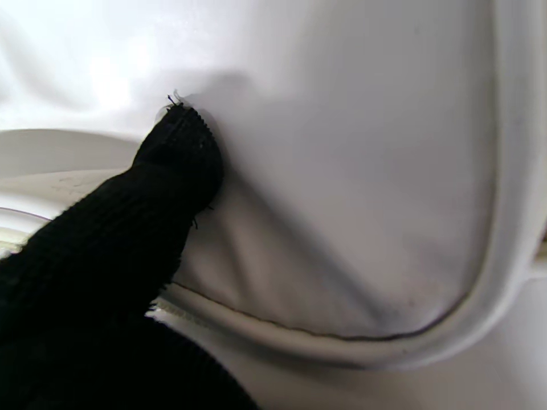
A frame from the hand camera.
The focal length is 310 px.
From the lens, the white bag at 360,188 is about 0.09 m away.
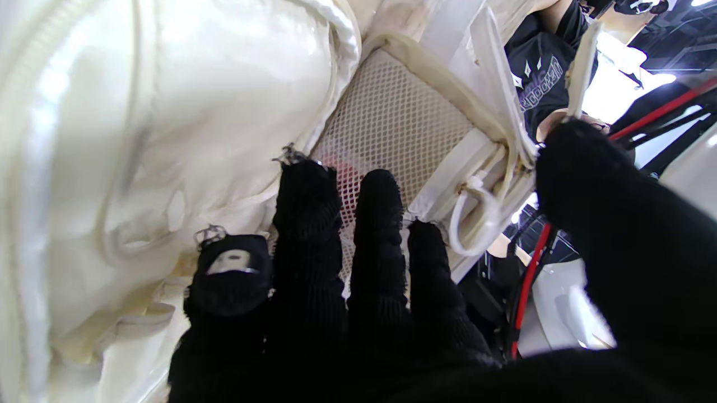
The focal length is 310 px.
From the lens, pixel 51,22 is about 0.06 m away.
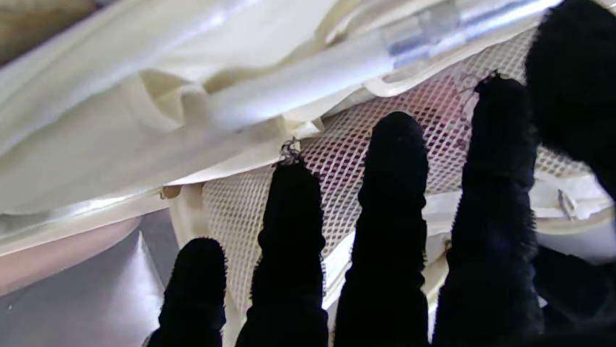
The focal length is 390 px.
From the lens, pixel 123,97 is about 0.09 m away.
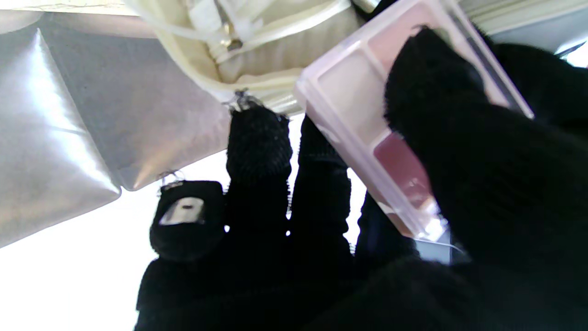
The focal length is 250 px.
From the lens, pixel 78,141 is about 0.28 m away.
